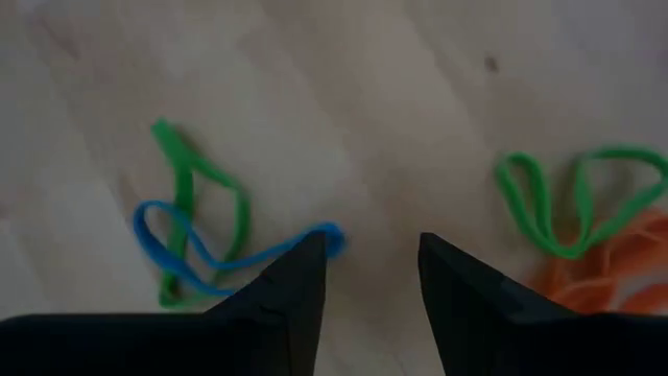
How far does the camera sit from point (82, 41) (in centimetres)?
13.4

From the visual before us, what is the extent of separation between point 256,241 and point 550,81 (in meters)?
0.118

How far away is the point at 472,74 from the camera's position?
119 millimetres

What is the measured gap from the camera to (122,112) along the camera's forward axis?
13.1 centimetres

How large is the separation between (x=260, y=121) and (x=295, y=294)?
77 mm

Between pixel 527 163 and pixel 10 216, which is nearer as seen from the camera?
pixel 527 163

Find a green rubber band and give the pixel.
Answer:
[187,204]

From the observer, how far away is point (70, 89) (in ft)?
0.438

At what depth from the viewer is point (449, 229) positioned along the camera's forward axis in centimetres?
11.8

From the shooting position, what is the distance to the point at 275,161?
0.124 metres

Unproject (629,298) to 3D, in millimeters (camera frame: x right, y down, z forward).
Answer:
(92, 34, 106)

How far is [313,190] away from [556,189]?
0.272ft

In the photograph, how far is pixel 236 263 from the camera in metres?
0.122

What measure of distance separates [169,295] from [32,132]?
8.7cm

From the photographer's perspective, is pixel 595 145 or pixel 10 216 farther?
pixel 10 216

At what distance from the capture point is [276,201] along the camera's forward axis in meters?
0.124

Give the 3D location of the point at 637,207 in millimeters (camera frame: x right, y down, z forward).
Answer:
(96, 6, 107)

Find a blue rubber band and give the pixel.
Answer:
(223,263)
